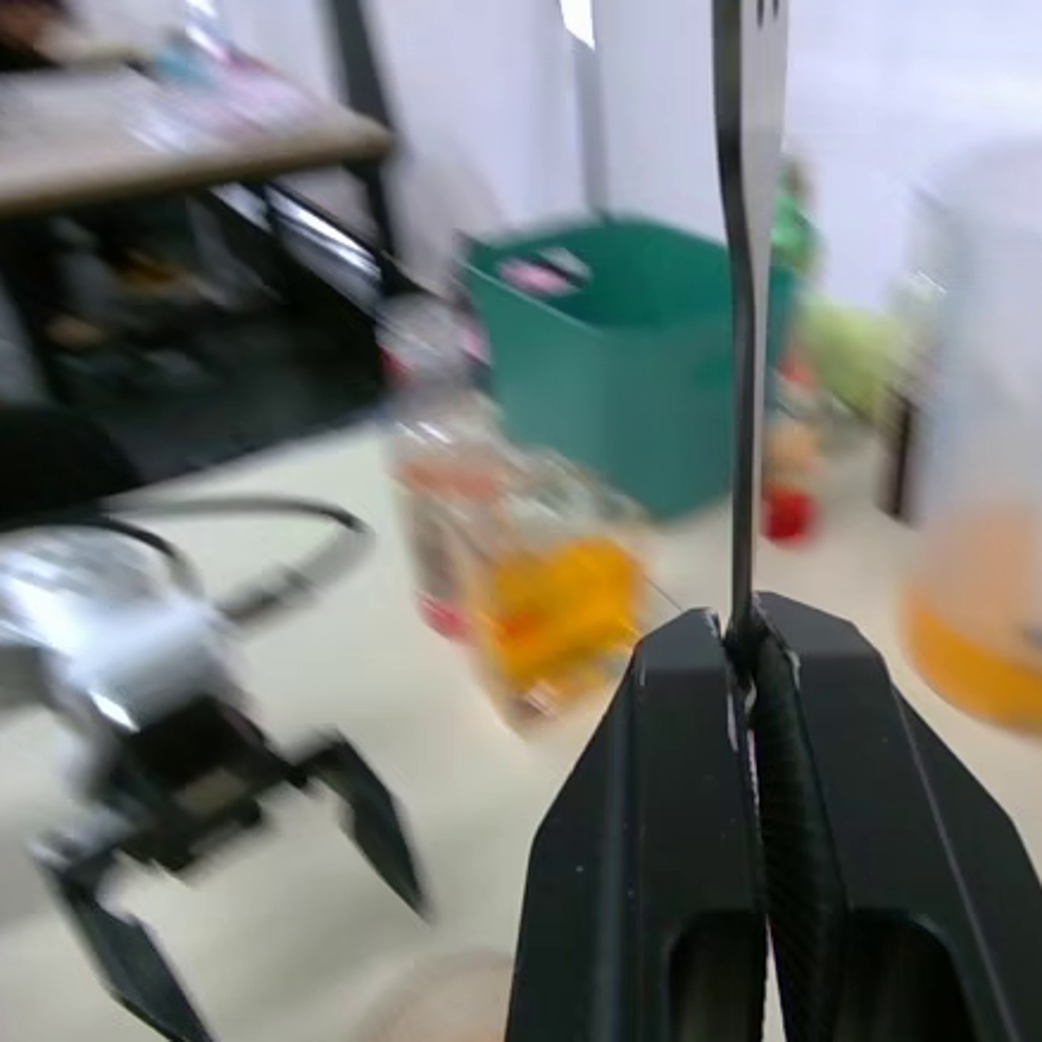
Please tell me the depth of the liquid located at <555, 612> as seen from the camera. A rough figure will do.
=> 48cm
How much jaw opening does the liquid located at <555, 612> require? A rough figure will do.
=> 9cm
